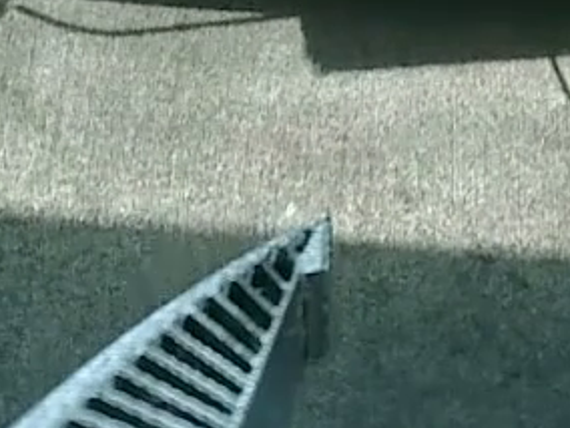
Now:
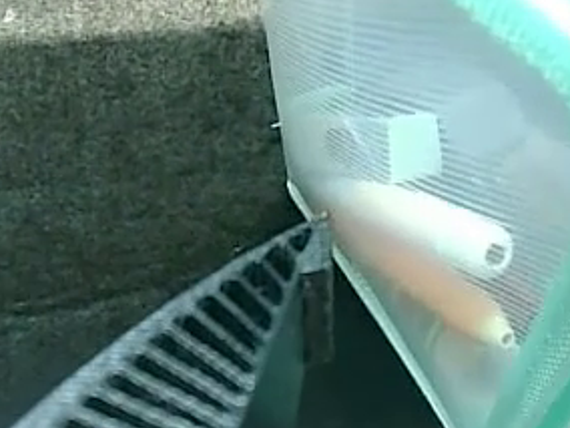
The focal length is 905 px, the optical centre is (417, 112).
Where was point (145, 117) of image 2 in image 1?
[397, 329]
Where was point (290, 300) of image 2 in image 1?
on the gripper
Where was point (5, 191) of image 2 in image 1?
hidden
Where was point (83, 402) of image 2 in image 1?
on the gripper
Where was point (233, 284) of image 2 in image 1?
on the gripper
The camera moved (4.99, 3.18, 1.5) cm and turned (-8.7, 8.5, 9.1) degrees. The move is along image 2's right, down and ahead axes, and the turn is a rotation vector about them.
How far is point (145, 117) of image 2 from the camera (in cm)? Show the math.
In image 1: (397, 329)
Lens distortion: small
Without the rotation = (397, 329) rotated by (8.7, -8.5, -9.1) degrees = (287, 201)
Shift in x = 287 - 145 = 142 px
Pixels from centre = 287 - 417 = -130 px
Depth = (focal length × move right - pixels from centre × move ahead) / shift = (905 × 4.99 - (-130) × 1.5) / 142 = (4515.95 - (-195)) / 142 = 4710.95 / 142 = 33.2 cm
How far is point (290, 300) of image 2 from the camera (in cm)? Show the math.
In image 1: it moves with the camera, so can't triangulate
Depth by eye ≈ 12.2 cm
